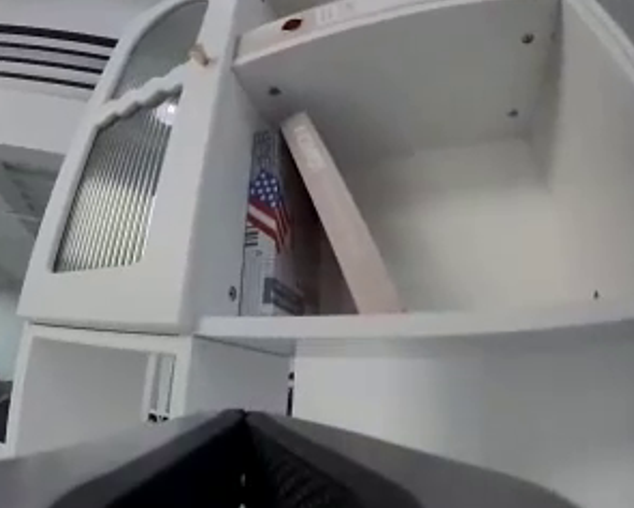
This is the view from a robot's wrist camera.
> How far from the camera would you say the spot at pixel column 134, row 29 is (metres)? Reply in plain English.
0.507 meters, roughly.
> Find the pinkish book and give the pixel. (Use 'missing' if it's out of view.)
column 340, row 222
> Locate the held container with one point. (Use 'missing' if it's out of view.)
missing
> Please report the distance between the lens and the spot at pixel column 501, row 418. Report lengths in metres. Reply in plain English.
It's about 0.538 meters away.
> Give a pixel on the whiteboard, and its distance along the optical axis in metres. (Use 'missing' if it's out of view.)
missing
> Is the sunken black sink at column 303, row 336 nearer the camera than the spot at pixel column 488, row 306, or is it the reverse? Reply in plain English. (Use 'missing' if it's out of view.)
missing
